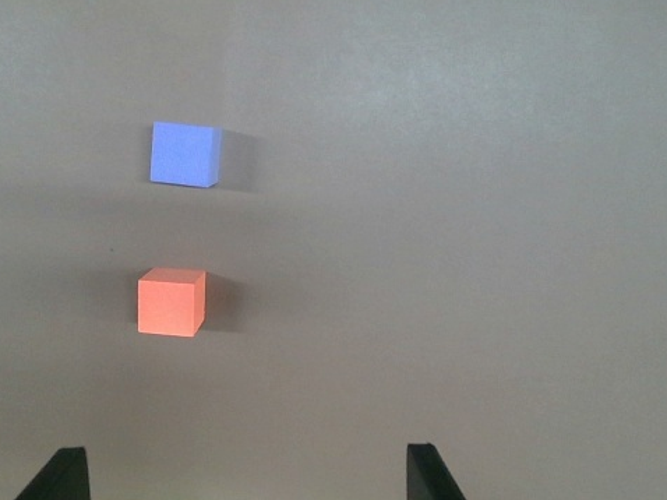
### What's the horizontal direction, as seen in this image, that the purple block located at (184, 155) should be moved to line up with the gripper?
right

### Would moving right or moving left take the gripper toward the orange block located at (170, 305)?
left

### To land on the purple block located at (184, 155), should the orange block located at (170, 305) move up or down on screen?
up

